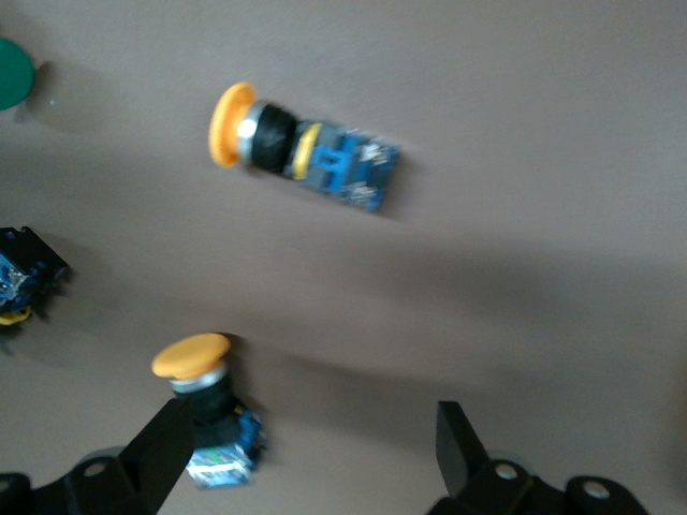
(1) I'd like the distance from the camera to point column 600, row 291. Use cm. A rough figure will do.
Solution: 20
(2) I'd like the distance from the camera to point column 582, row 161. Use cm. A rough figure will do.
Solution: 19
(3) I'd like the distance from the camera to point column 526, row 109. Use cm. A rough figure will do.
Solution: 19
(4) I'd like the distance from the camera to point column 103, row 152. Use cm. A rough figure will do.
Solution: 22
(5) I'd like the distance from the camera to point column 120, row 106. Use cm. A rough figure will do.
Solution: 21
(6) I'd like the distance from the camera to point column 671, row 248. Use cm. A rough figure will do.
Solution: 20
